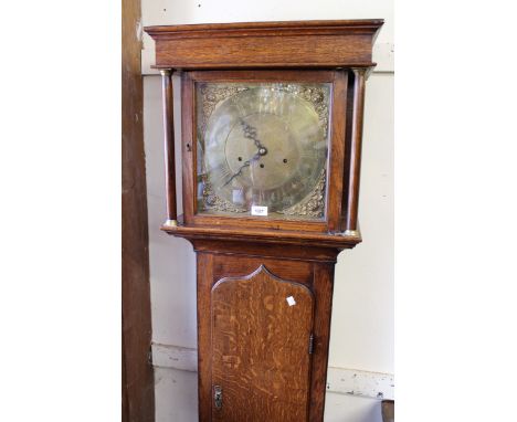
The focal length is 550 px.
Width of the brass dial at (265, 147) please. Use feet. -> 0.9 ft
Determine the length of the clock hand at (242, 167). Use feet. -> 0.4 ft
